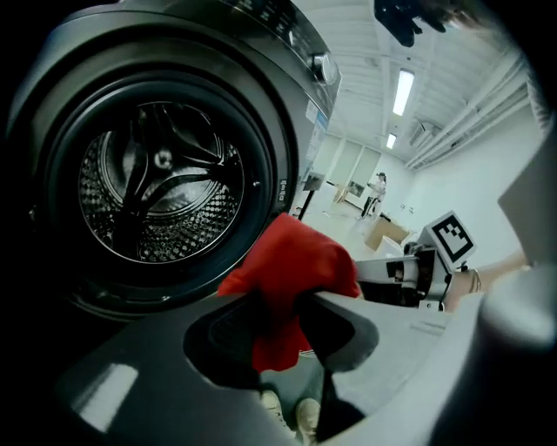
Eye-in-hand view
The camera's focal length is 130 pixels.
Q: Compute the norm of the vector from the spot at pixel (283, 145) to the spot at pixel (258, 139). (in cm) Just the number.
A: 5.1
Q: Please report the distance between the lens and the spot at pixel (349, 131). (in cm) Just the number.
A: 383.4
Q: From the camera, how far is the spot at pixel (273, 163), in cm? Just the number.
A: 22.1
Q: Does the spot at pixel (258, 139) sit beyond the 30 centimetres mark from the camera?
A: no
